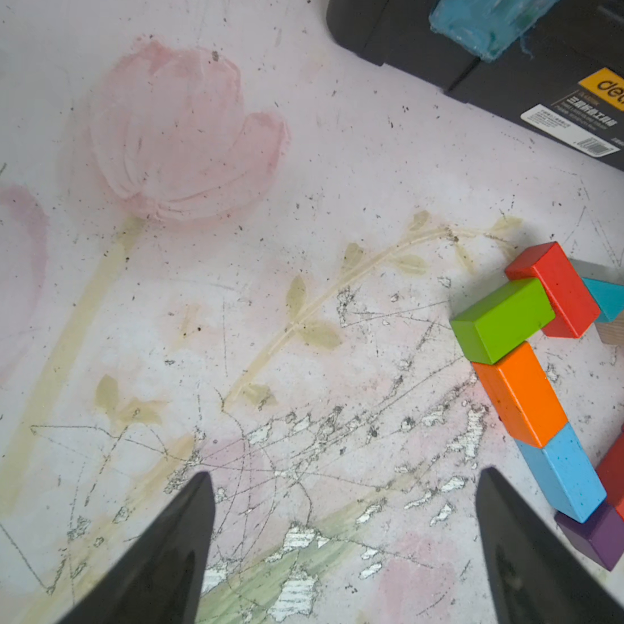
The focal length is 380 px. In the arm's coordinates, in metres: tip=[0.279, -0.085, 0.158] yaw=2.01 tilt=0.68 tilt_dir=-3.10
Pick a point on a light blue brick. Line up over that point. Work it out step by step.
Light blue brick: pixel (563, 471)
Where the gripper would land: (276, 402)
Error right in the picture ~ 0.186 m
Error up in the picture ~ -0.046 m
Picture right, in the arm's axes = (cos(yaw), sin(yaw)) = (cos(2.01), sin(2.01)) = (-0.425, 0.905)
Picture up, in the arm's axes = (-sin(yaw), cos(yaw)) = (-0.905, -0.425)
Move = error right * picture right + error up * picture up = 0.186 * (-0.425, 0.905) + (-0.046) * (-0.905, -0.425) = (-0.037, 0.188) m
Goal = tip + move = (0.279, -0.085) + (-0.037, 0.188) = (0.242, 0.103) m
Length of the move = sqrt((-0.037)**2 + 0.188**2) = 0.192 m
Lined up before the move (within 0.02 m)? 0.192 >= 0.02, so no
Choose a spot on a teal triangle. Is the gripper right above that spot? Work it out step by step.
Teal triangle: pixel (608, 296)
Where the gripper would land: (276, 402)
Error right in the picture ~ 0.233 m
Error up in the picture ~ 0.064 m
Picture right, in the arm's axes = (cos(yaw), sin(yaw)) = (cos(2.01), sin(2.01)) = (-0.425, 0.905)
Picture up, in the arm's axes = (-sin(yaw), cos(yaw)) = (-0.905, -0.425)
Move = error right * picture right + error up * picture up = 0.233 * (-0.425, 0.905) + 0.064 * (-0.905, -0.425) = (-0.157, 0.184) m
Goal = tip + move = (0.279, -0.085) + (-0.157, 0.184) = (0.122, 0.099) m
Length of the move = sqrt((-0.157)**2 + 0.184**2) = 0.242 m
Lined up (within 0.02 m)? 0.242 >= 0.02, so no
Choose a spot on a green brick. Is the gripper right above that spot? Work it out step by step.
Green brick: pixel (502, 319)
Where the gripper would land: (276, 402)
Error right in the picture ~ 0.142 m
Error up in the picture ~ 0.047 m
Picture right, in the arm's axes = (cos(yaw), sin(yaw)) = (cos(2.01), sin(2.01)) = (-0.425, 0.905)
Picture up, in the arm's axes = (-sin(yaw), cos(yaw)) = (-0.905, -0.425)
Move = error right * picture right + error up * picture up = 0.142 * (-0.425, 0.905) + 0.047 * (-0.905, -0.425) = (-0.103, 0.109) m
Goal = tip + move = (0.279, -0.085) + (-0.103, 0.109) = (0.176, 0.024) m
Length of the move = sqrt((-0.103)**2 + 0.109**2) = 0.150 m
Lined up (within 0.02 m)? 0.150 >= 0.02, so no
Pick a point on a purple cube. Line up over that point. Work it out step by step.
Purple cube: pixel (597, 536)
Where the gripper would land: (276, 402)
Error right in the picture ~ 0.210 m
Error up in the picture ~ -0.087 m
Picture right, in the arm's axes = (cos(yaw), sin(yaw)) = (cos(2.01), sin(2.01)) = (-0.425, 0.905)
Picture up, in the arm's axes = (-sin(yaw), cos(yaw)) = (-0.905, -0.425)
Move = error right * picture right + error up * picture up = 0.210 * (-0.425, 0.905) + (-0.087) * (-0.905, -0.425) = (-0.011, 0.227) m
Goal = tip + move = (0.279, -0.085) + (-0.011, 0.227) = (0.268, 0.142) m
Length of the move = sqrt((-0.011)**2 + 0.227**2) = 0.227 m
Lined up before the move (within 0.02 m)? 0.227 >= 0.02, so no
